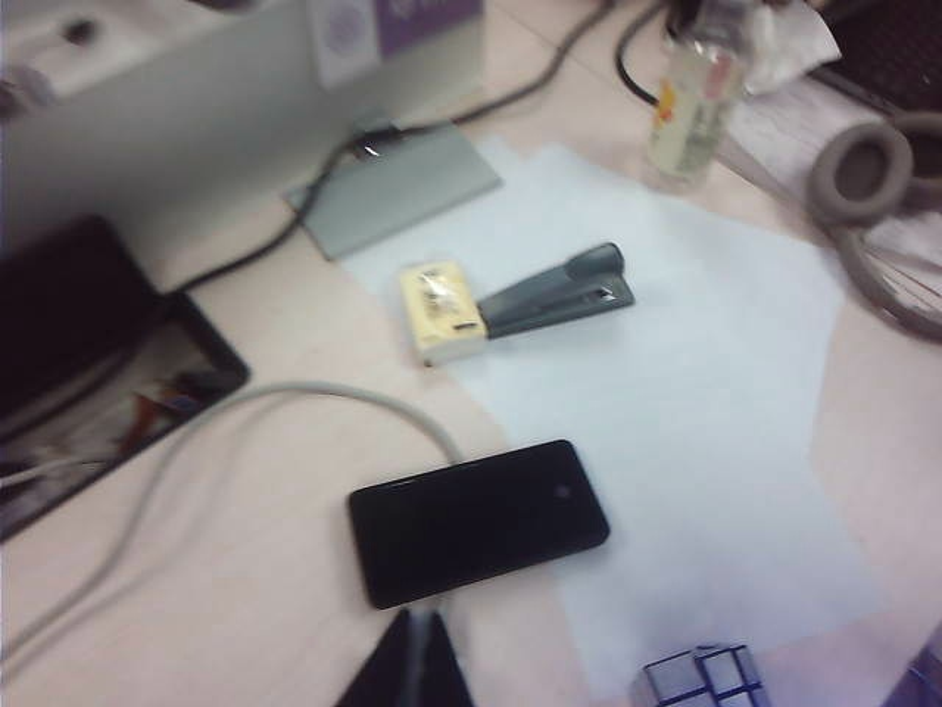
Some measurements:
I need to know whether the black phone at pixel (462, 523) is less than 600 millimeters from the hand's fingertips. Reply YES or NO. YES
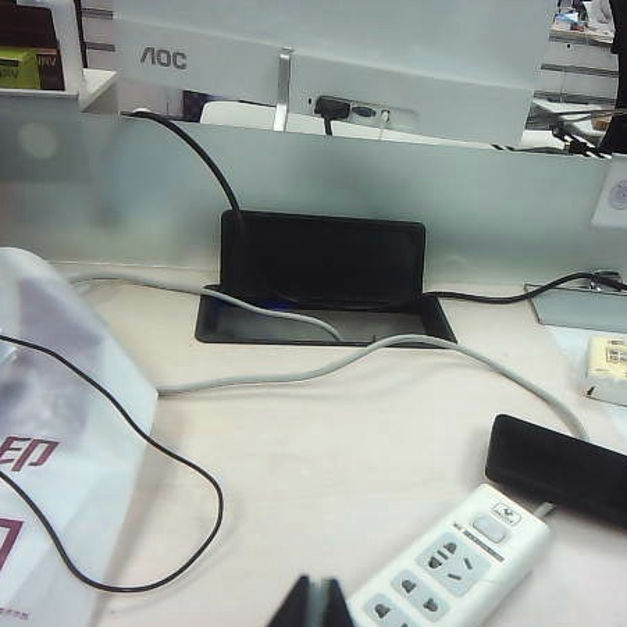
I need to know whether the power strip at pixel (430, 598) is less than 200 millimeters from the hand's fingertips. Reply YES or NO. NO
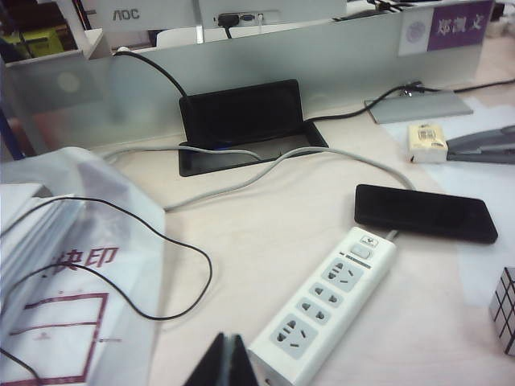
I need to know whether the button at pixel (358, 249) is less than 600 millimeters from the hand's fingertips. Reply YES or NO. YES
